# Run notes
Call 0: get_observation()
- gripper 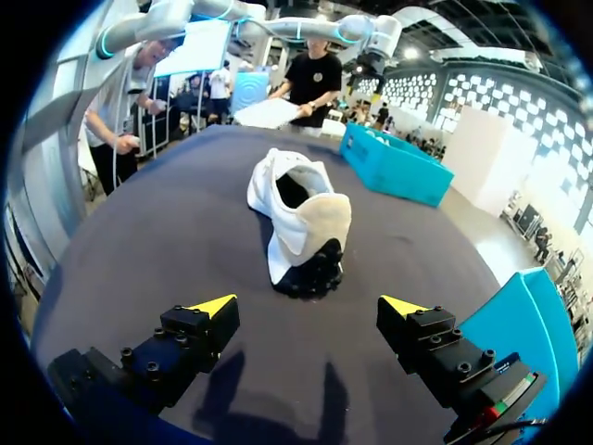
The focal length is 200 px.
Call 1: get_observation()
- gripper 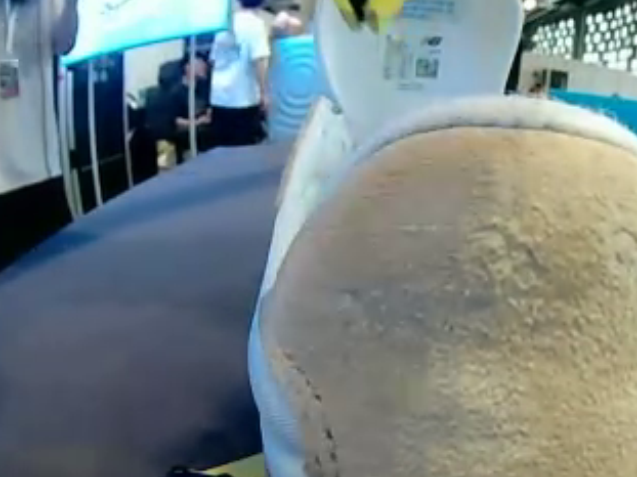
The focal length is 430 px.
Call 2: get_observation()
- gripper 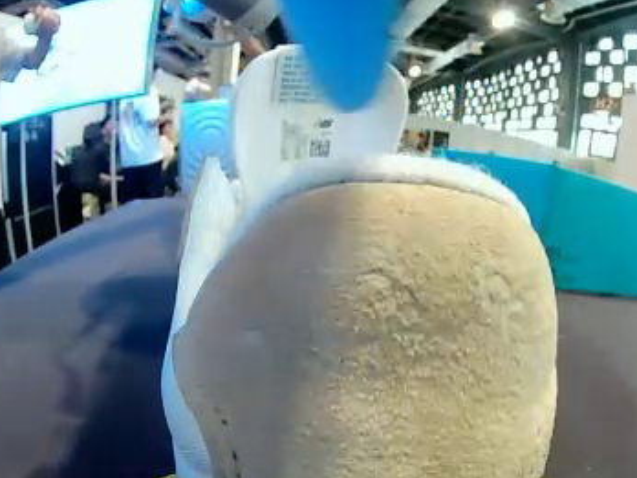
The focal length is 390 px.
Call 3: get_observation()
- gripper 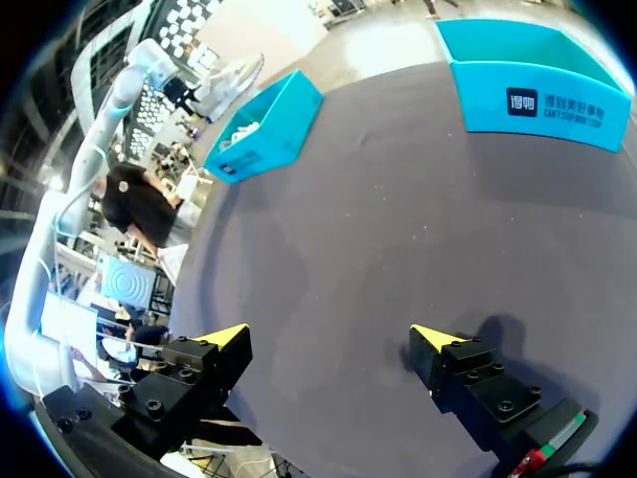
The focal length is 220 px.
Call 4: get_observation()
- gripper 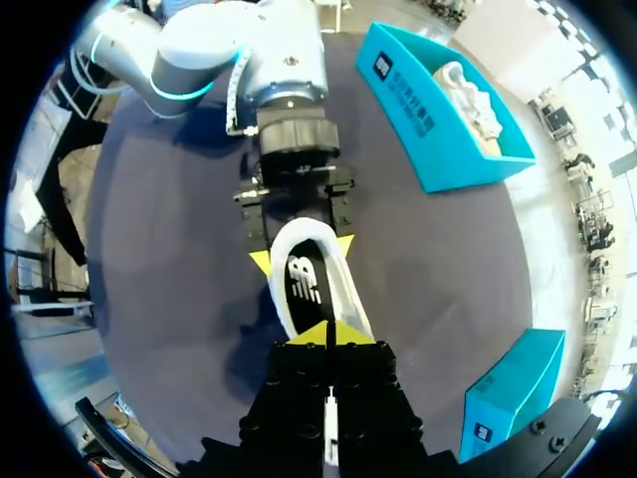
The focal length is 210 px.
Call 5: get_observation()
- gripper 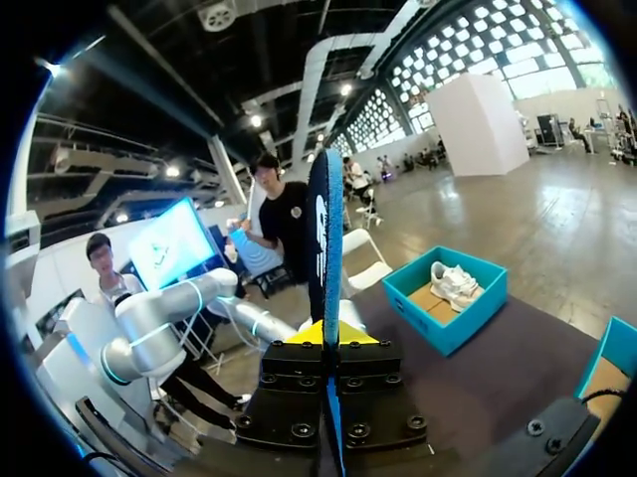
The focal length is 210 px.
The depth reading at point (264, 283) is 3.705 meters.
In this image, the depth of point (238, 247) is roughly 3.173 meters.
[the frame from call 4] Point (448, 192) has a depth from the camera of 0.345 meters.
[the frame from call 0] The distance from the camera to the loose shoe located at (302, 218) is 0.180 meters.
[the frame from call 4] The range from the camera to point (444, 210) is 0.334 meters.
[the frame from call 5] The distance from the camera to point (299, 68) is 4.328 meters.
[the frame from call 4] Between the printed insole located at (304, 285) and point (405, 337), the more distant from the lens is point (405, 337).
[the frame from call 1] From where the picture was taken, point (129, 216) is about 0.474 meters away.
